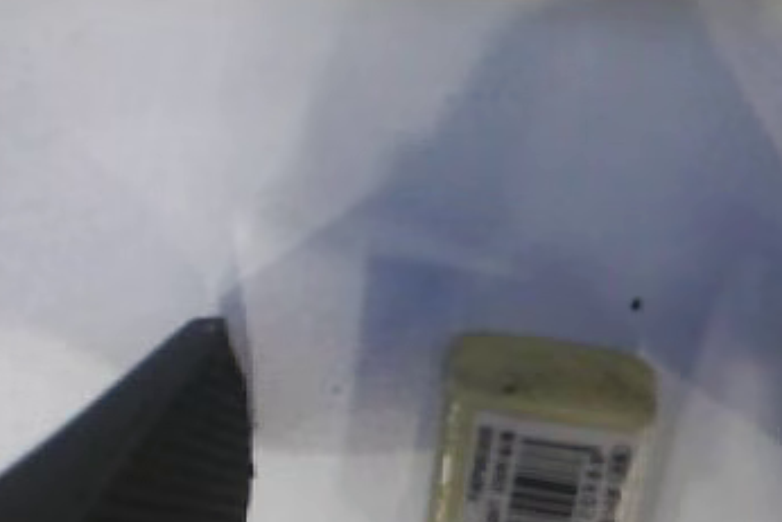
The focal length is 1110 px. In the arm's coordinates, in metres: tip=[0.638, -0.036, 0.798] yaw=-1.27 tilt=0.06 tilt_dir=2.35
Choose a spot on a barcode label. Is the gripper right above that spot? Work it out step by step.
Barcode label: at (543, 500)
Spot straight below the gripper: (529, 344)
Error right in the picture ~ 0.002 m
Error up in the picture ~ -0.010 m
Picture right, in the arm's axes = (cos(yaw), sin(yaw)) = (cos(-1.27), sin(-1.27)) = (0.296, -0.955)
Picture up, in the arm's axes = (-sin(yaw), cos(yaw)) = (0.955, 0.296)
Move = error right * picture right + error up * picture up = 0.002 * (0.296, -0.955) + (-0.010) * (0.955, 0.296) = (-0.009, -0.005) m
Goal = tip + move = (0.638, -0.036) + (-0.009, -0.005) = (0.629, -0.041) m
Length of the move = sqrt((-0.009)**2 + (-0.005)**2) = 0.010 m
Lined up (within 0.02 m)? 0.010 < 0.02, so yes
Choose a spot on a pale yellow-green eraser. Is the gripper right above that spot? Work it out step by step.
Pale yellow-green eraser: at (548, 416)
Spot straight below the gripper: (529, 344)
Error right in the picture ~ 0.002 m
Error up in the picture ~ -0.001 m
Picture right, in the arm's axes = (cos(yaw), sin(yaw)) = (cos(-1.27), sin(-1.27)) = (0.296, -0.955)
Picture up, in the arm's axes = (-sin(yaw), cos(yaw)) = (0.955, 0.296)
Move = error right * picture right + error up * picture up = 0.002 * (0.296, -0.955) + (-0.001) * (0.955, 0.296) = (0.000, -0.002) m
Goal = tip + move = (0.638, -0.036) + (0.000, -0.002) = (0.638, -0.038) m
Length of the move = sqrt(0.000**2 + (-0.002)**2) = 0.002 m
Lined up (within 0.02 m)? 0.002 < 0.02, so yes
